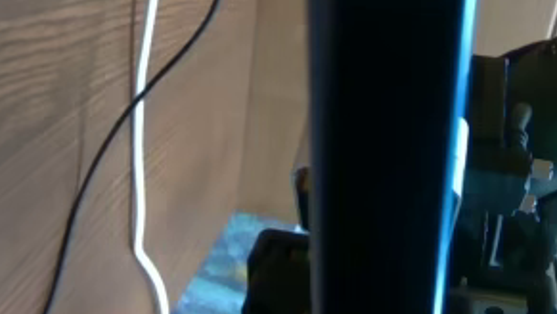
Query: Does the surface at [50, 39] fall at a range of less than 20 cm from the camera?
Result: No
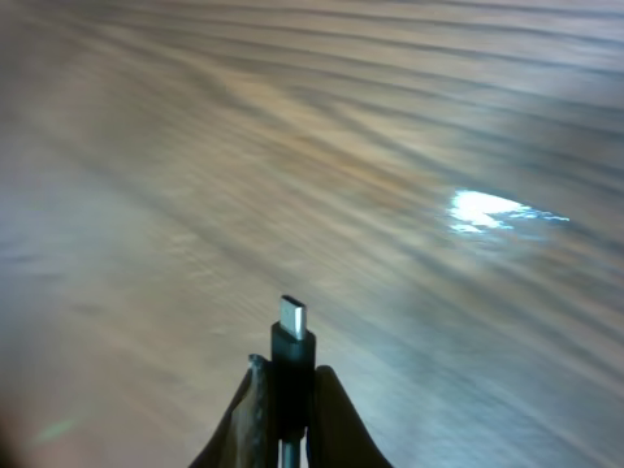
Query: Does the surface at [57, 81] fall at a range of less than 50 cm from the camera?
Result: Yes
